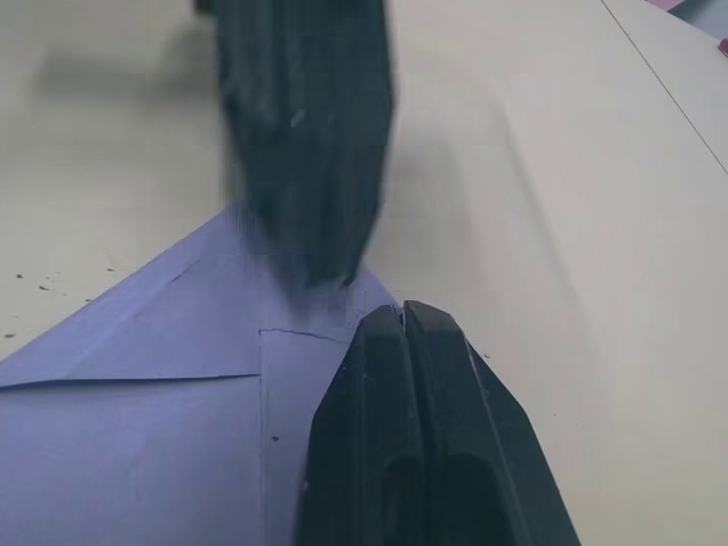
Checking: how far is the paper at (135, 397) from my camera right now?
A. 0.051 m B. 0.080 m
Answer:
B. 0.080 m
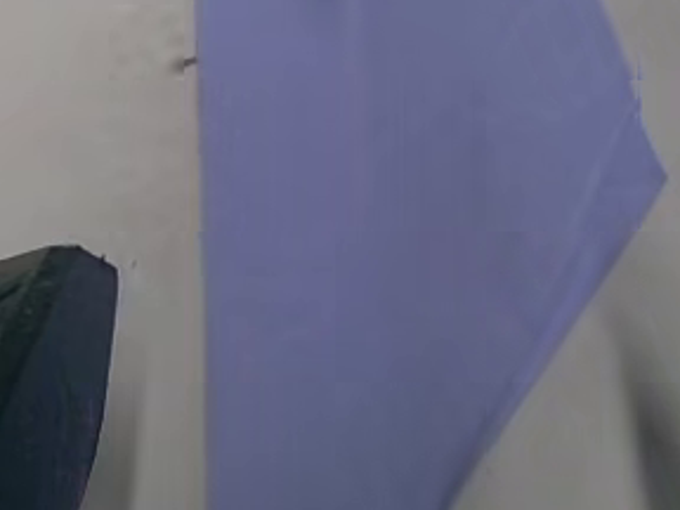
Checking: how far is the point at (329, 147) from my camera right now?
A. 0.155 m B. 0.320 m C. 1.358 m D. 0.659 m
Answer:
A. 0.155 m
